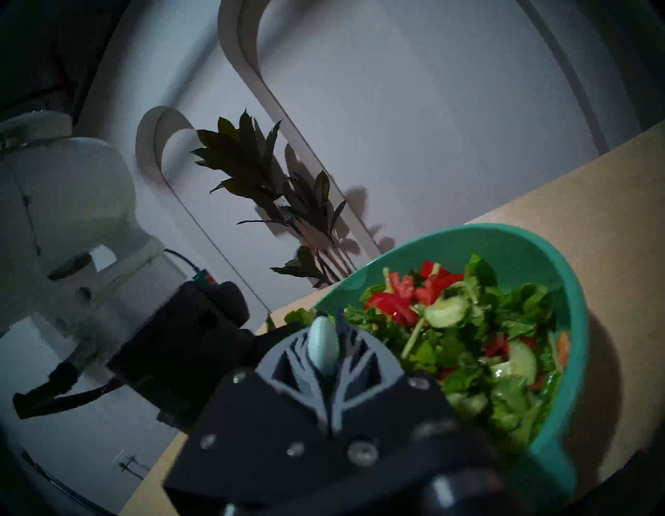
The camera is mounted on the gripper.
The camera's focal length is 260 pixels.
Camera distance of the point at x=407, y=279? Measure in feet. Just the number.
0.8

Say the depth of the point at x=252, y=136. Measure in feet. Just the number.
4.0

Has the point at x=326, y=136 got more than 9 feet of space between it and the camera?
No

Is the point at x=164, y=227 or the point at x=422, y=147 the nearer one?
point at x=422, y=147

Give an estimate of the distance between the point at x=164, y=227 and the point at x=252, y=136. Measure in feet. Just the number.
4.6

